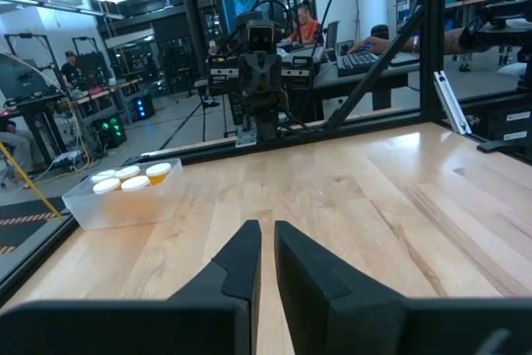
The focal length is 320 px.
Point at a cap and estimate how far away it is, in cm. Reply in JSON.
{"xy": [136, 182], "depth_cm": 51.6}
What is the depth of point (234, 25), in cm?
60.7
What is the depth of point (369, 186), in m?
0.487
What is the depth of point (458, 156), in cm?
52.0
